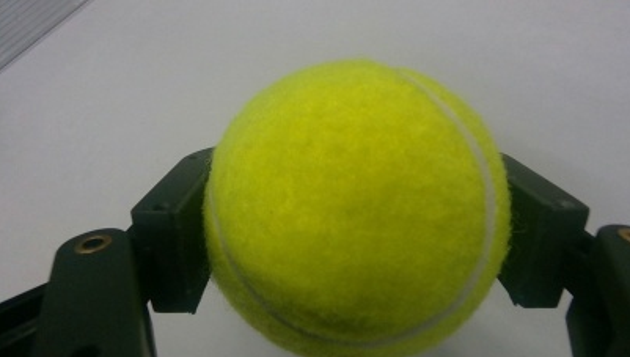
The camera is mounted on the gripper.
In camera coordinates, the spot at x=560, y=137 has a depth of 17.7 cm.
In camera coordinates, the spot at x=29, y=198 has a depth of 22.5 cm.
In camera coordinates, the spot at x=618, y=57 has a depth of 18.9 cm.
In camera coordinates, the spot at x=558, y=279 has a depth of 7.3 cm.
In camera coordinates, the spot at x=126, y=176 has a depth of 21.8 cm.
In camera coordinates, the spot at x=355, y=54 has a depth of 22.6 cm.
